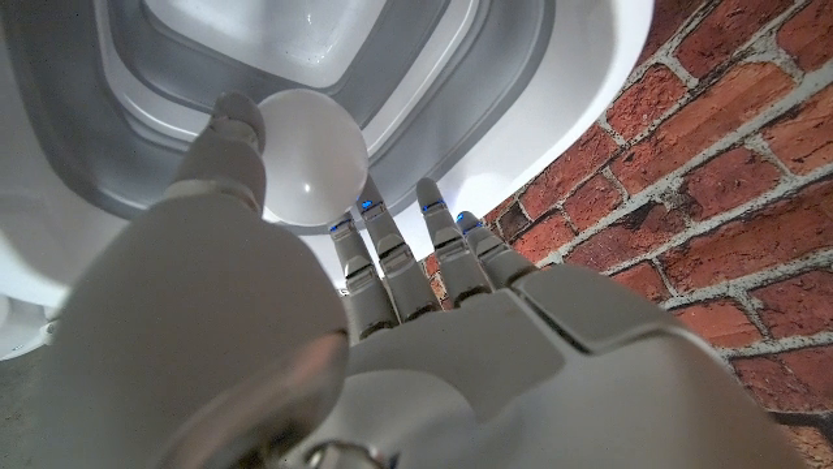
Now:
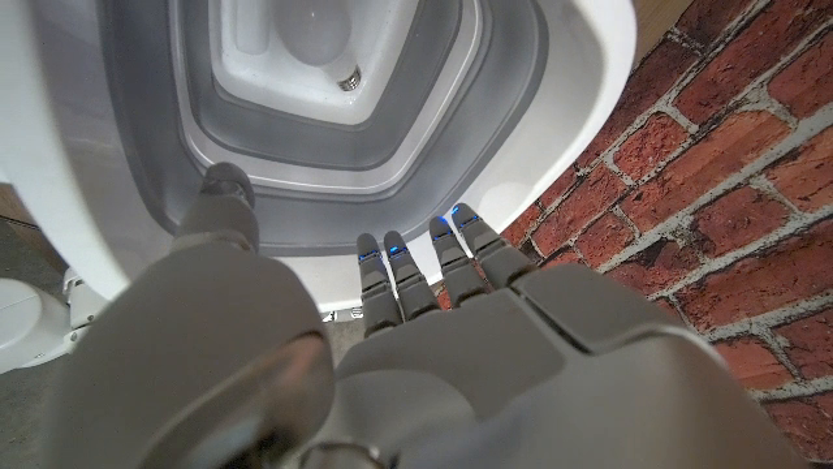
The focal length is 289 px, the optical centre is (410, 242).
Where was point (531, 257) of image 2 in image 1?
[519, 222]
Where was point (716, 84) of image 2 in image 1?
[722, 31]
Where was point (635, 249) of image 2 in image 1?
[623, 212]
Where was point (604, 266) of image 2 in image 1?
[590, 229]
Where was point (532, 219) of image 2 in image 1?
hidden
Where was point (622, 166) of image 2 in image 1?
[615, 124]
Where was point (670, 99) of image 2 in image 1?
[671, 49]
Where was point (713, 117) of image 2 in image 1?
[715, 70]
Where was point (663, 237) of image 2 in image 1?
[651, 200]
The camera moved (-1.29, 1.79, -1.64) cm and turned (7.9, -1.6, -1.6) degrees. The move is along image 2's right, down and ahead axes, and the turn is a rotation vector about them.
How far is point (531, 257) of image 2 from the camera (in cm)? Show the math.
Same point in image 1: (519, 222)
Lens distortion: small
Without the rotation = (519, 222) rotated by (-7.9, 1.6, 1.6) degrees = (528, 265)
Parallax in y = 265 - 257 = 8 px, too small to triangulate
Estimated depth: about 61.5 cm
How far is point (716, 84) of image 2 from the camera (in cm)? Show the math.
Same point in image 1: (722, 31)
Lens distortion: small, but non-square pixels can throw off triangulation
Estimated depth: about 35.7 cm
